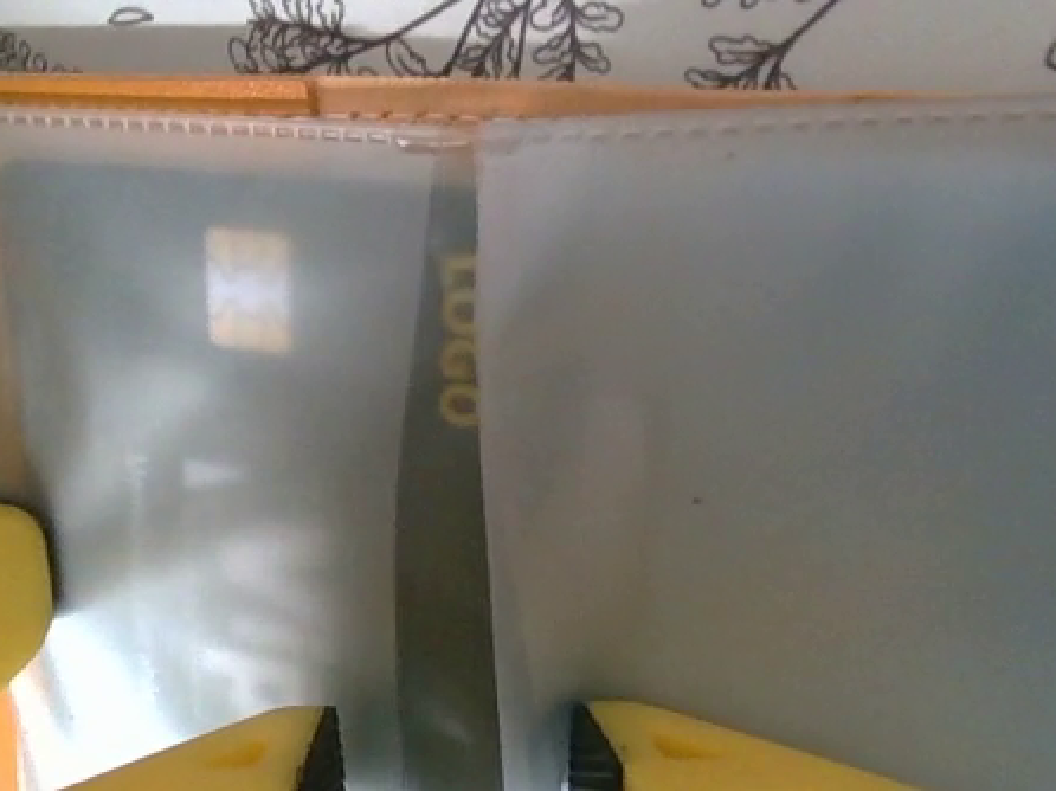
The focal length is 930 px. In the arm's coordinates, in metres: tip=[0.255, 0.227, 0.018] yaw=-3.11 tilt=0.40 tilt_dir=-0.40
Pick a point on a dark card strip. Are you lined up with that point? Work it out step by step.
Dark card strip: at (448, 536)
Going straight down, the gripper lands at: (464, 740)
Gap right in the image ≈ 0.000 m
Gap up in the image ≈ 0.023 m
Image right, in the arm's axes = (cos(yaw), sin(yaw)) = (cos(-3.11), sin(-3.11)) = (-1.000, -0.032)
Image up, in the arm's axes = (-sin(yaw), cos(yaw)) = (0.032, -1.000)
Move = gap right × image right + gap up × image up = 0.000 × (-1.000, -0.032) + 0.023 × (0.032, -1.000) = (0.001, -0.023) m
Target = tip + move = (0.255, 0.227) + (0.001, -0.023) = (0.256, 0.204) m
Distance to move = √(0.001² + (-0.023)²) = 0.023 m
Lined up (within 0.02 m)? 0.023 ≥ 0.02, so no
